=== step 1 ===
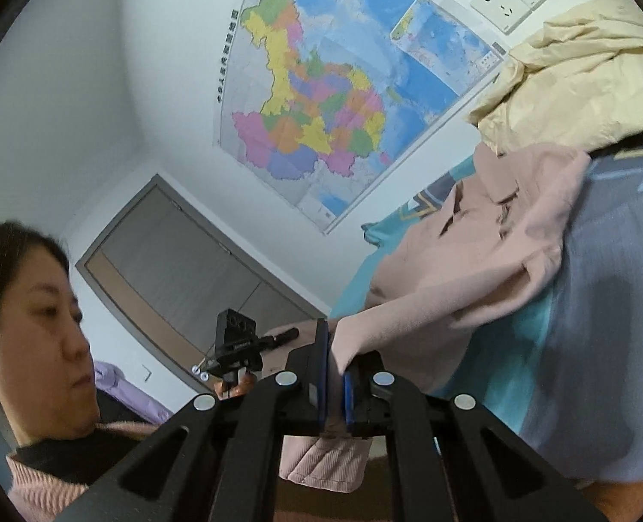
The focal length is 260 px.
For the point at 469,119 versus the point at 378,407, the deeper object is the point at 469,119.
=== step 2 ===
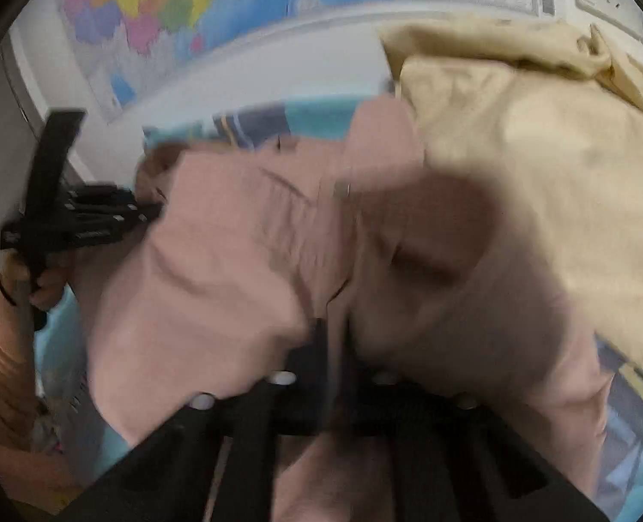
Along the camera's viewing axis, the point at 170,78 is 334 millimeters out.
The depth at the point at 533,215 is 105 millimeters.
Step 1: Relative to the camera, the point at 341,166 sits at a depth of 794 millimeters.
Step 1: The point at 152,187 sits 1788 millimeters from the camera.
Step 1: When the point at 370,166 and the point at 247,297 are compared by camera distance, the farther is the point at 247,297.
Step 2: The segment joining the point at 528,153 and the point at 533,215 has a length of 33 millimeters.
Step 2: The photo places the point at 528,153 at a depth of 100 millimeters.
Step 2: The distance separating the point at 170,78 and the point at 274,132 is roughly 251 millimeters.
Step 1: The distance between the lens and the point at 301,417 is 67 millimeters.
